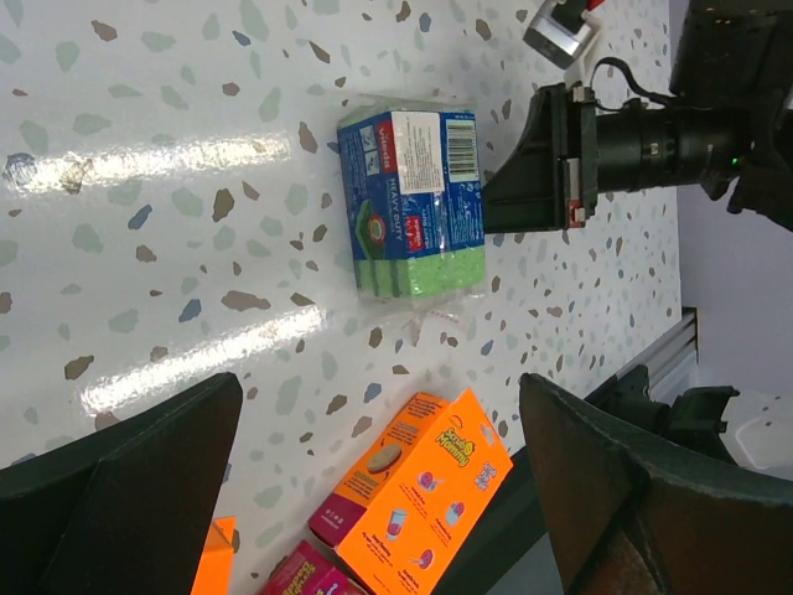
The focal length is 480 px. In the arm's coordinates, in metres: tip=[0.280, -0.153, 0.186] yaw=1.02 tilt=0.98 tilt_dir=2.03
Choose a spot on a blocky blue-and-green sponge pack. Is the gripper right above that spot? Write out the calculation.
Blocky blue-and-green sponge pack: at (409, 154)
Spot straight below the gripper: (202, 328)
Gap right in the picture: about 0.105 m
Gap up in the picture: about 0.106 m
Picture right, in the arm's axes = (cos(yaw), sin(yaw)) = (cos(1.02), sin(1.02)) = (0.523, 0.852)
Picture up, in the arm's axes = (-sin(yaw), cos(yaw)) = (-0.852, 0.523)
Move = gap right * picture right + gap up * picture up = 0.105 * (0.523, 0.852) + 0.106 * (-0.852, 0.523) = (-0.035, 0.145) m
Target = tip + move = (0.280, -0.153) + (-0.035, 0.145) = (0.245, -0.008) m
Distance to move = sqrt((-0.035)^2 + 0.145^2) = 0.149 m
Lined up (within 0.02 m)? 0.149 >= 0.02, so no
